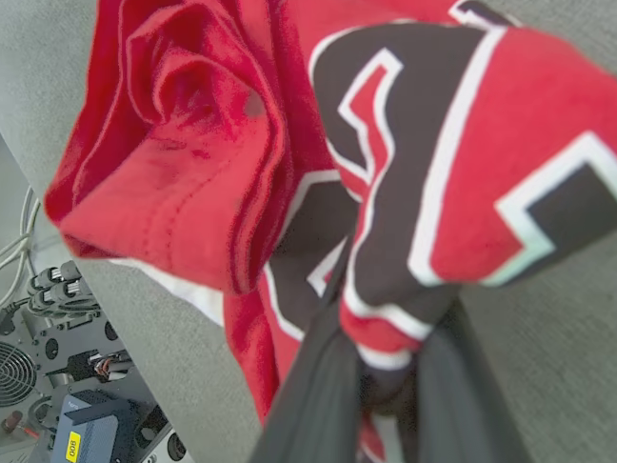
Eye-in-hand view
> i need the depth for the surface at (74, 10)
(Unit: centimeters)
29.3 cm.
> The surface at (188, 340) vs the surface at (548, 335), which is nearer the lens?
The surface at (548, 335).
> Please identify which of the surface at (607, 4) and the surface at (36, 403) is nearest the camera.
The surface at (607, 4).
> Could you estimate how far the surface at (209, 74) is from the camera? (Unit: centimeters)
12.7 cm.
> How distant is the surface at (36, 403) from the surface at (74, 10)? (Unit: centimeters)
72.5 cm.
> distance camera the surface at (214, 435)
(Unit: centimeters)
22.5 cm.
